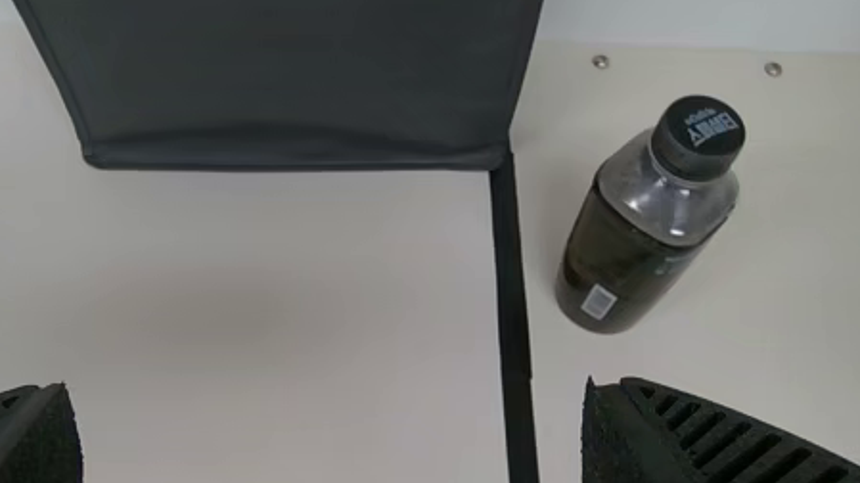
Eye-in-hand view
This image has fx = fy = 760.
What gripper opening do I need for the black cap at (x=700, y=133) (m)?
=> 0.038m.
